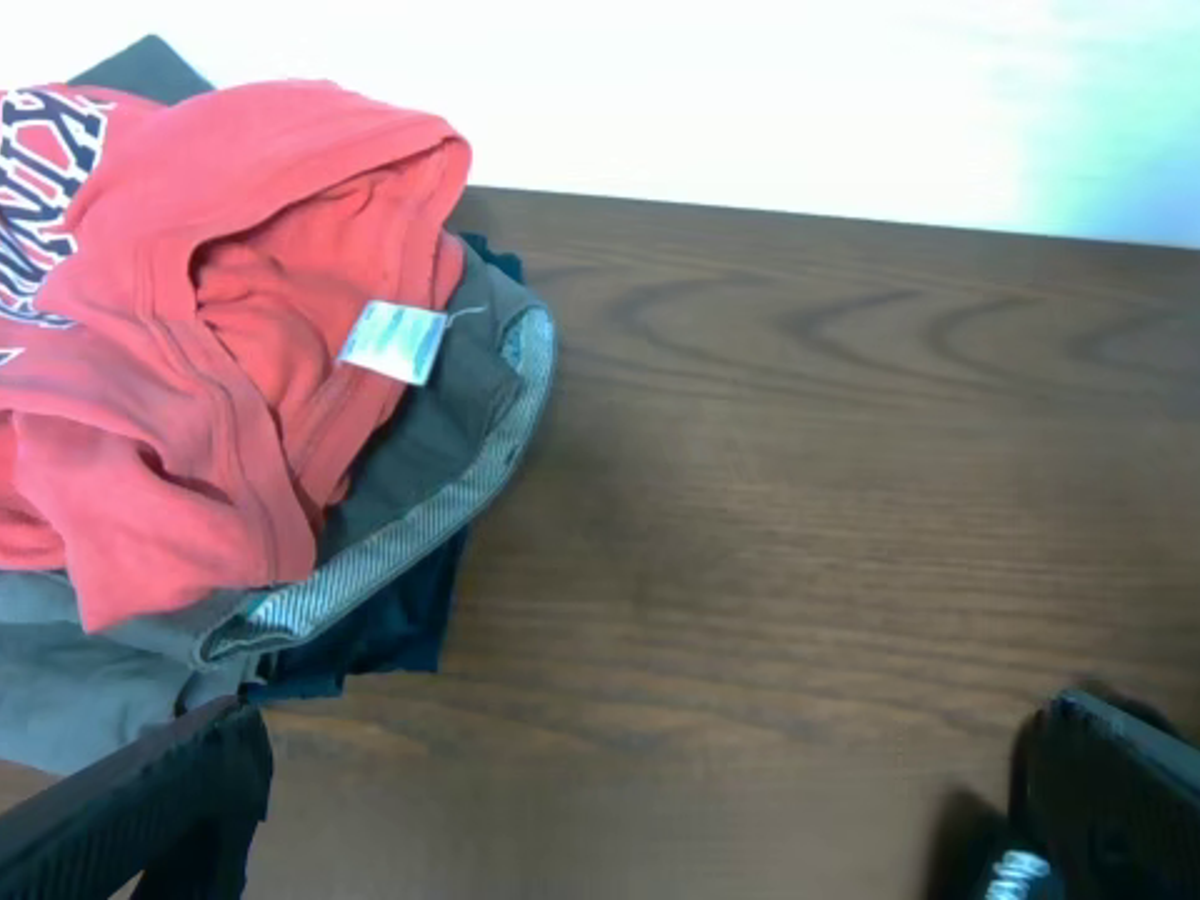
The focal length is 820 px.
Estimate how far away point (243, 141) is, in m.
0.316
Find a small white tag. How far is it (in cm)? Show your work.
Pixel: (393, 338)
Edges: (356, 325), (435, 351)
Span in the image = sqrt((435 - 356)**2 + (351 - 325)**2) = 83 px
Physical span ~ 3.2 cm
Depth = focal length * physical span / span in the image = 820 * 3.2 / 83 = 31.6 cm
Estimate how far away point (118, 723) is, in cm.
24.3
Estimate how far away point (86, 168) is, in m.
0.305
